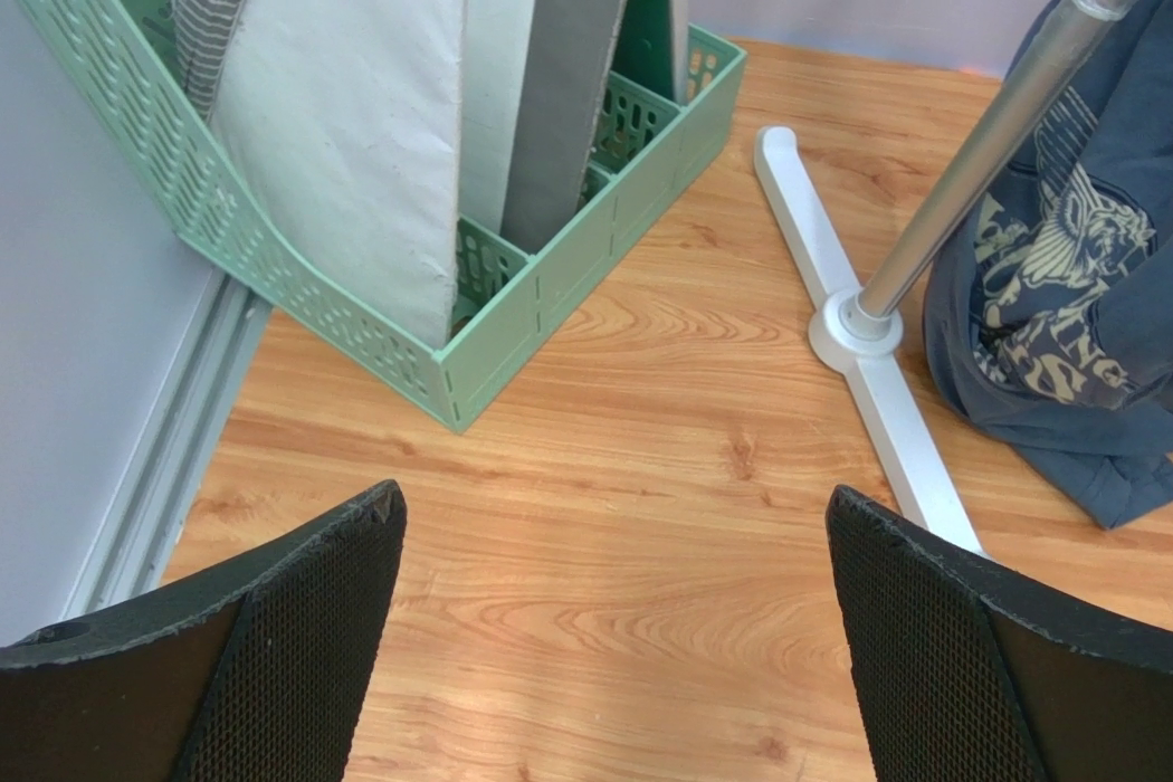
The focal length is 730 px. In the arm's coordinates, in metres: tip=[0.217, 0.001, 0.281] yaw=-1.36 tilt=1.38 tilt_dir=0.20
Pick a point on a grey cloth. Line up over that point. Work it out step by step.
Grey cloth: pixel (1126, 286)
Where the gripper would land: (580, 689)
Error right in the picture: about 0.217 m
Error up in the picture: about 0.135 m
Picture right, in the arm's axes = (cos(yaw), sin(yaw)) = (cos(-1.36), sin(-1.36)) = (0.209, -0.978)
Picture up, in the arm's axes = (-sin(yaw), cos(yaw)) = (0.978, 0.209)
Move = error right * picture right + error up * picture up = 0.217 * (0.209, -0.978) + 0.135 * (0.978, 0.209) = (0.177, -0.184) m
Goal = tip + move = (0.217, 0.001) + (0.177, -0.184) = (0.394, -0.183) m
Distance to move = sqrt(0.177^2 + (-0.184)^2) = 0.255 m
Lined up already (within 0.02 m)? 0.255 >= 0.02, so no
